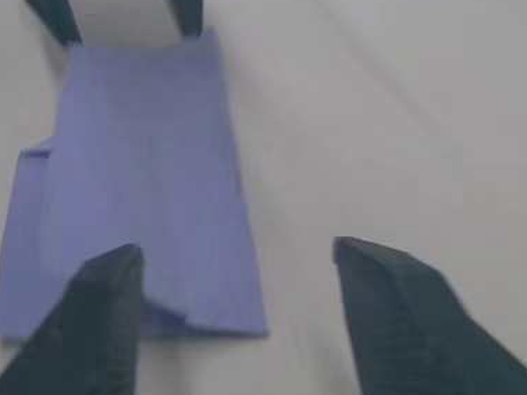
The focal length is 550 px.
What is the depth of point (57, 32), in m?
0.201
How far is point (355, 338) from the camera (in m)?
0.091
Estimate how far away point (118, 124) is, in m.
0.184
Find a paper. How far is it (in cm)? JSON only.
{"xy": [142, 174], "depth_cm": 17.2}
